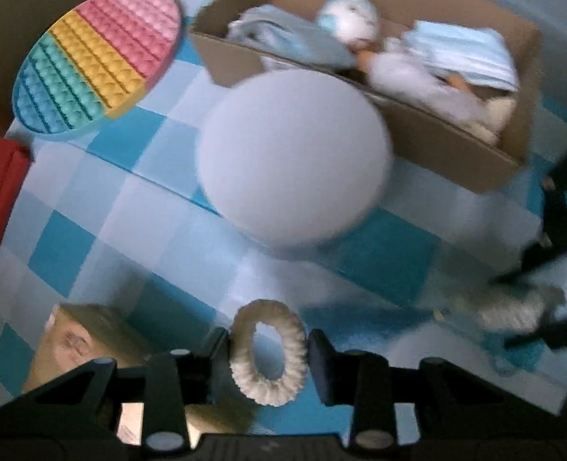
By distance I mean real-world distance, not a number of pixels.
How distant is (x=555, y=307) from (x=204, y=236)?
221mm

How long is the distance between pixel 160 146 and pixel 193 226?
71 millimetres

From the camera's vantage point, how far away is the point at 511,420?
2.16 inches

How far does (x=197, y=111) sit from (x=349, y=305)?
0.181 meters

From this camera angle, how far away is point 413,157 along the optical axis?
22.8cm

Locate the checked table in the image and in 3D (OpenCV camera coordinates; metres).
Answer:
[92,218], at (-0.145, -0.010, 0.245)

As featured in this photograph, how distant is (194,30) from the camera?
7.74 inches

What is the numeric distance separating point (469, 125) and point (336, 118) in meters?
0.091

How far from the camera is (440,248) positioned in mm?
221

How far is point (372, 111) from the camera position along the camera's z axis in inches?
6.79

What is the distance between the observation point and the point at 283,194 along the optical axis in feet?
0.541

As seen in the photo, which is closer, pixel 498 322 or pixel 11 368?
pixel 498 322

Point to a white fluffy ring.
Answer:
(269, 352)

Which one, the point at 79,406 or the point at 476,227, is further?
the point at 476,227

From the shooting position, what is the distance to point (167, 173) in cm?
24.8

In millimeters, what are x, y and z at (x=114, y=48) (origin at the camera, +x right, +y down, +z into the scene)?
(-155, -172, 273)

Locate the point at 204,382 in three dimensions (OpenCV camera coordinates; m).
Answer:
(-0.023, 0.043, 0.094)

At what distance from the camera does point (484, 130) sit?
194 mm

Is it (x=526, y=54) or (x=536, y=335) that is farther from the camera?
(x=526, y=54)
